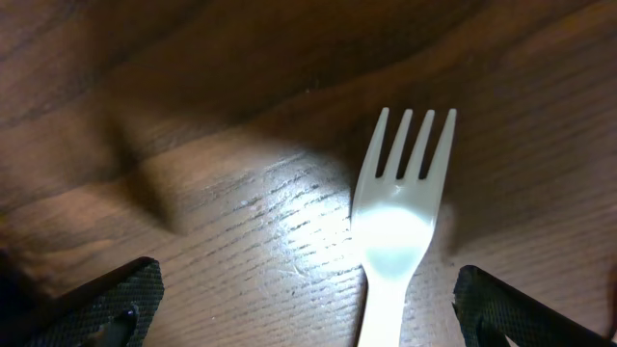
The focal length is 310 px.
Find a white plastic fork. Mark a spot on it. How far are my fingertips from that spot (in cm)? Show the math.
Where the fingertips would meet: at (305, 287), depth ≈ 9.5 cm
White plastic fork: at (395, 207), depth ≈ 9.3 cm
Forward = object depth − fingertip depth = 9.3 − 9.5 = -0.2 cm
Right of the fingertips ≈ 2.7 cm
Down from the fingertips ≈ -2.4 cm
Straight-line distance = √(forward² + right² + down²) = √((-0.2)² + 2.7² + (-2.4)²) = 3.6 cm
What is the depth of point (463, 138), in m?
0.09
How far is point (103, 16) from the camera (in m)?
0.08
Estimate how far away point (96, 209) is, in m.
0.11
